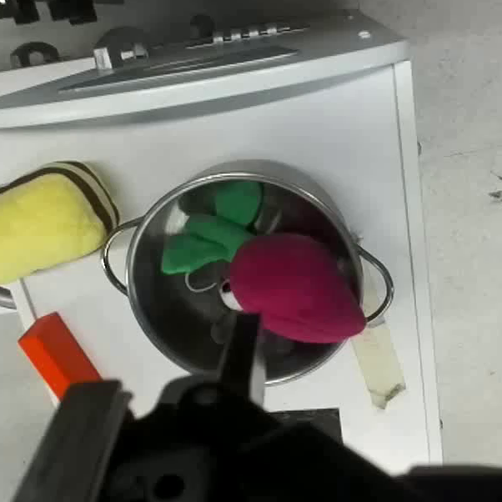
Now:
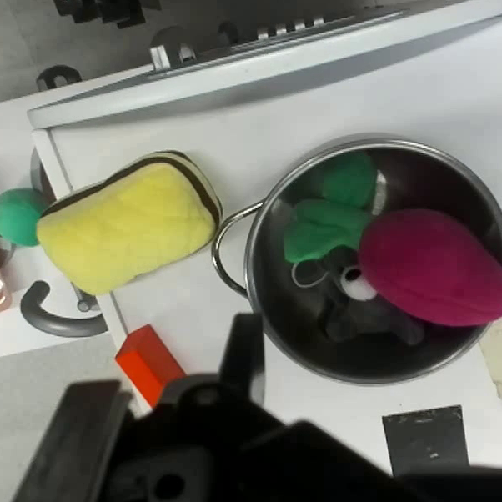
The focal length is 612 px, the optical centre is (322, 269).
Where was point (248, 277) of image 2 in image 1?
[128, 282]
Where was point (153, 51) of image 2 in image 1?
[97, 52]
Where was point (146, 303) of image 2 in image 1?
[52, 293]
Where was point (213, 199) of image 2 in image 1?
[108, 208]
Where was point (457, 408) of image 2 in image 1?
[335, 410]
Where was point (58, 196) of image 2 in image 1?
out of view
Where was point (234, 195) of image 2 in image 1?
[130, 205]
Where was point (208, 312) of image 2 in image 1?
[111, 306]
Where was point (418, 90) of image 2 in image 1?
[304, 124]
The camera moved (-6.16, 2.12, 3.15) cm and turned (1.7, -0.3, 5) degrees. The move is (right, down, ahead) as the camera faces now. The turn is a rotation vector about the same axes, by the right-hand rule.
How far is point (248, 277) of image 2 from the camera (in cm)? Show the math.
Match in image 1: (128, 282)
Lens distortion: small
With the camera's turn undone = (128, 282) rotated by (-1.7, 0.3, -5) degrees = (134, 317)
Disparity in x = 134 - 248 = -114 px
Pixels from centre = 134 - 322 = -188 px
Depth = (focal length × move right - pixels from centre × move ahead) / disparity = (612 × (-6.16) - (-188) × 3.15) / (-114) = (-3769.92 - (-592.2)) / (-114) = -3177.72 / (-114) = 27.9 cm
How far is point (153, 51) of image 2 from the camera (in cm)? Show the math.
Match in image 1: (97, 52)
Lens distortion: small
With the camera's turn undone = (97, 52) rotated by (-1.7, 0.3, -5) degrees = (86, 93)
Disparity in x = 86 - 153 = -67 px
Pixels from centre = 86 - 322 = -236 px
Depth = (focal length × move right - pixels from centre × move ahead) / disparity = (612 × (-6.16) - (-236) × 3.15) / (-67) = (-3769.92 - (-743.4)) / (-67) = -3026.52 / (-67) = 45.2 cm
